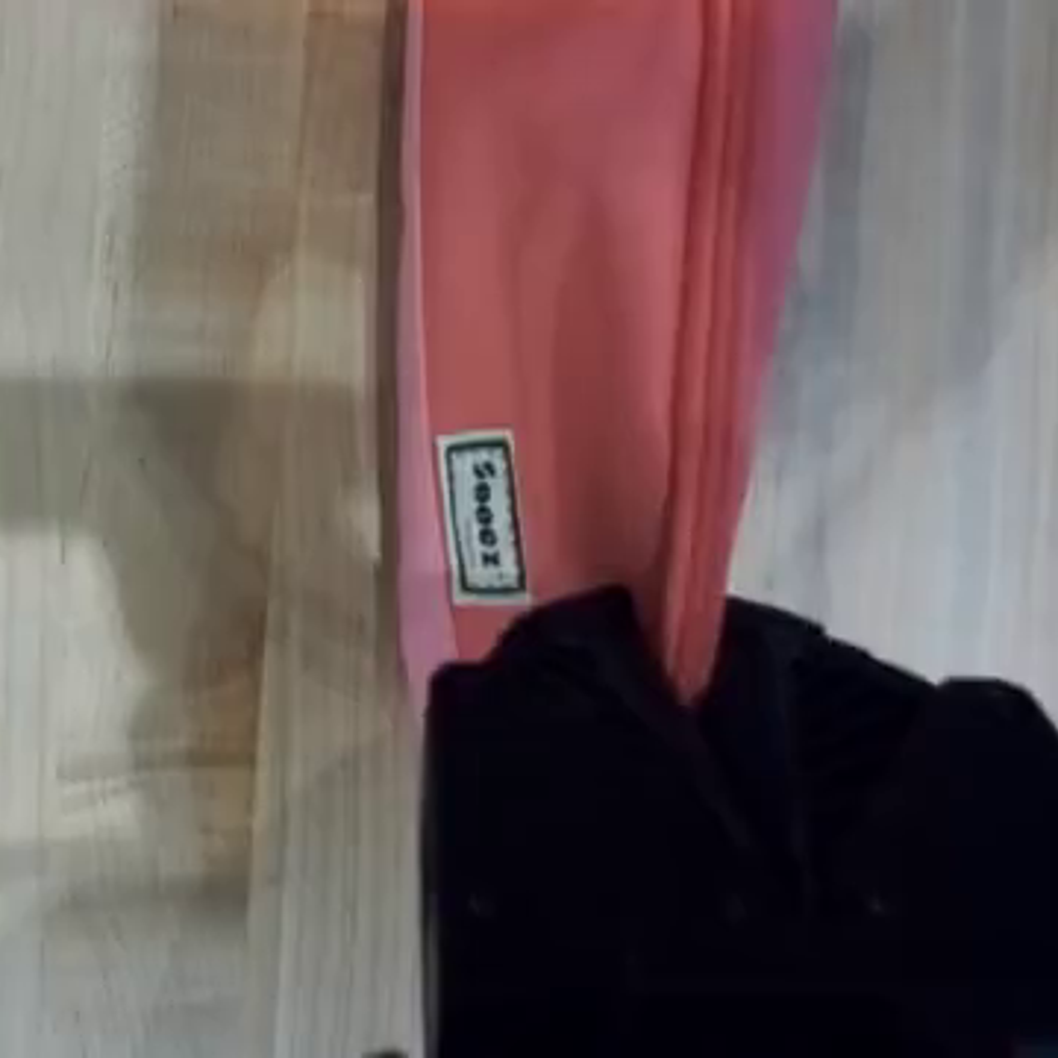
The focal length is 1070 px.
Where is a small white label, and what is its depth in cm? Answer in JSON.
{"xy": [477, 454], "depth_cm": 20.3}
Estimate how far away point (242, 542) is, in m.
0.255
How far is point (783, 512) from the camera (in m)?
0.296
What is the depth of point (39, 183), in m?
0.241
